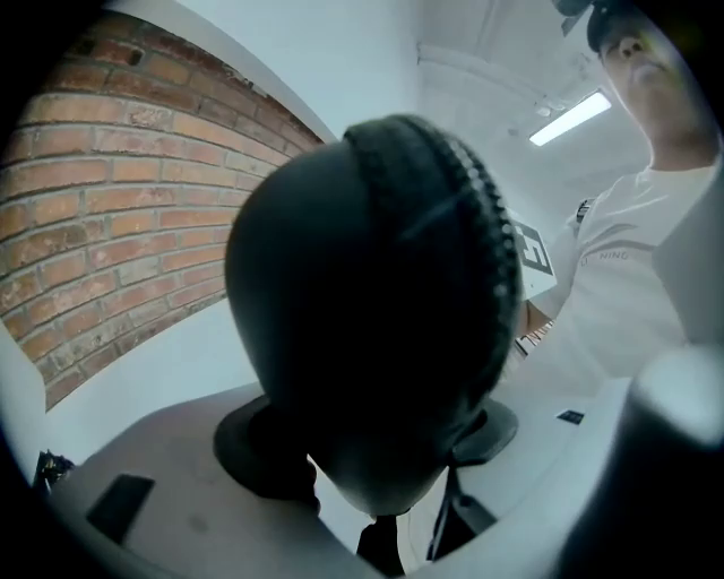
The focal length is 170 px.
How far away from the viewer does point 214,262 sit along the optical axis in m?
0.453

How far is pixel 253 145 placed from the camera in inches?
15.48

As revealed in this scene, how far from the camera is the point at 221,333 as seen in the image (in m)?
0.384

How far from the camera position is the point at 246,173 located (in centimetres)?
42.7

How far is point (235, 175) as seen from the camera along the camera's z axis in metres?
0.396

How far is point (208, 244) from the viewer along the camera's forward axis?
1.344 ft

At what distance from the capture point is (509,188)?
203.5 cm
